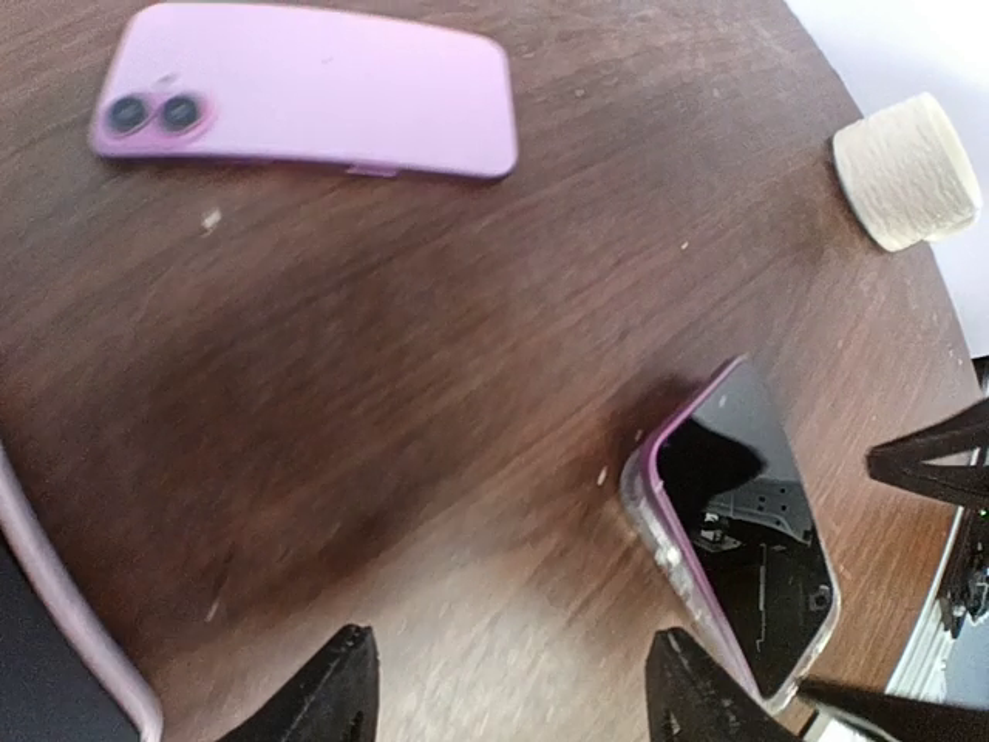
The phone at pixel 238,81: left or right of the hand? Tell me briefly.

Going by the photo, left.

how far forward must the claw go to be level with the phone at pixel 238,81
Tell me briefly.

Close to 10.0 centimeters.

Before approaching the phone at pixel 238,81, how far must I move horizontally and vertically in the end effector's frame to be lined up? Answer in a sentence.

It's 9.1 centimeters left and 12.2 centimeters up in the gripper's frame.

